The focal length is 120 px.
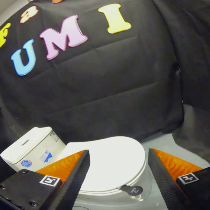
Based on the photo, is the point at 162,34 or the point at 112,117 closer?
the point at 162,34

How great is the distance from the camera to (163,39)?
66.9 centimetres

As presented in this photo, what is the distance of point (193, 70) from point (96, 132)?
95.7cm

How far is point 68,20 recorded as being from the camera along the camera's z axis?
694mm

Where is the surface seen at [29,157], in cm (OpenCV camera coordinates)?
(-36.9, 28.9, 42.7)

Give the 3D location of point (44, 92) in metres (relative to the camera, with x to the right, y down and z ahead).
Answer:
(-0.545, -0.116, 0.973)

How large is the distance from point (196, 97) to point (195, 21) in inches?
22.27

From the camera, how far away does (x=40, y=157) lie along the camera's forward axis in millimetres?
490

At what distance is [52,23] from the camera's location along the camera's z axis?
0.713 meters

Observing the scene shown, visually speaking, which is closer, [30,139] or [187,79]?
[30,139]

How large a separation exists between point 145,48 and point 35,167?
3.497 ft

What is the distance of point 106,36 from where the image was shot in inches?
28.59

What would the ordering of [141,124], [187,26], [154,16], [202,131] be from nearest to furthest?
1. [187,26]
2. [154,16]
3. [202,131]
4. [141,124]

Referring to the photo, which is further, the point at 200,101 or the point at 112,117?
the point at 112,117

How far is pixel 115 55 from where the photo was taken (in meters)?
0.775

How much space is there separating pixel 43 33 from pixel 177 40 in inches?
42.48

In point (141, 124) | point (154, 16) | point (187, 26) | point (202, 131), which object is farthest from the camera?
point (141, 124)

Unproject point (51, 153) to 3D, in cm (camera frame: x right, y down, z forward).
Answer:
(-30.5, 30.9, 56.0)

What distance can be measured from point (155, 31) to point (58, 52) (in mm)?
767

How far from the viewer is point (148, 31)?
26.03 inches

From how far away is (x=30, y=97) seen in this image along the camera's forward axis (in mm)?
1016

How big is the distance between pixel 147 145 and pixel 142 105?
48.2 cm

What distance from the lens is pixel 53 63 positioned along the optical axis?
85.6cm
